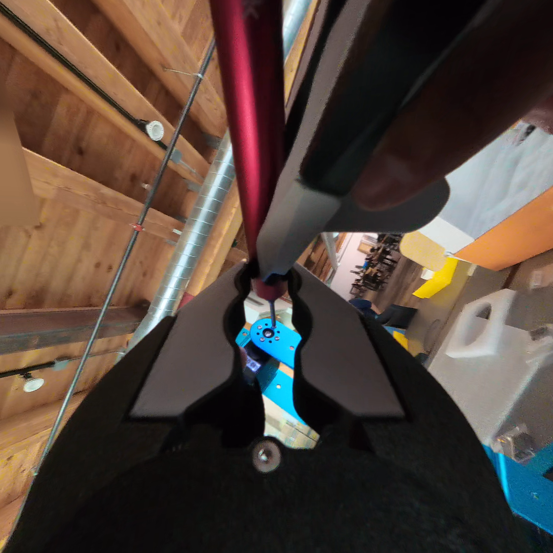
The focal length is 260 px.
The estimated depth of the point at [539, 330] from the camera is 35.0 centimeters.
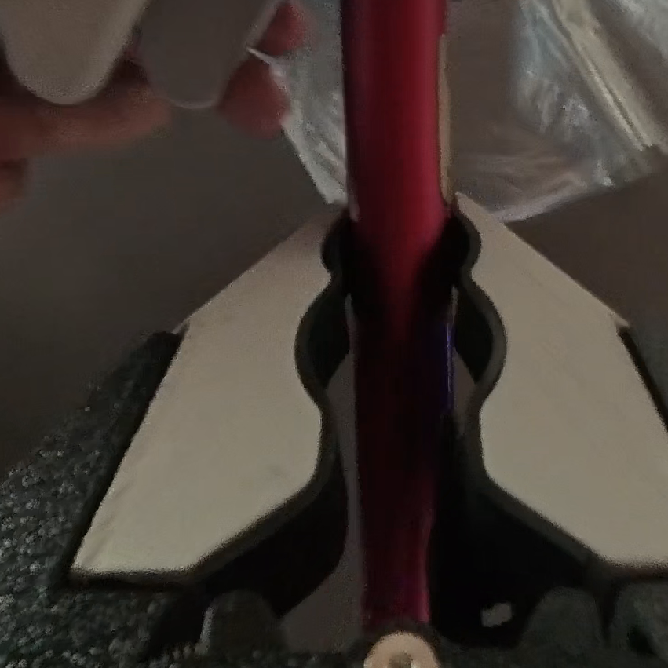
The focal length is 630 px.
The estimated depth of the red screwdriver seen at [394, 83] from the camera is 10.5 centimeters.
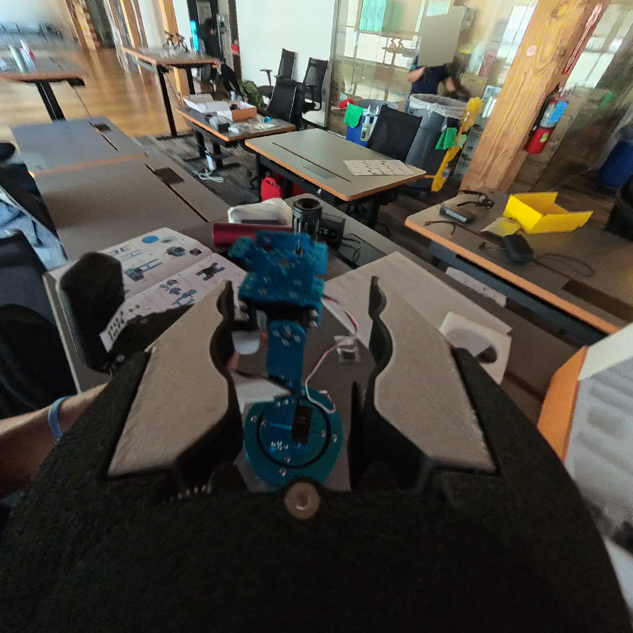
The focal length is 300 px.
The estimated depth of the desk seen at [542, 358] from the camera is 57.1 centimeters.
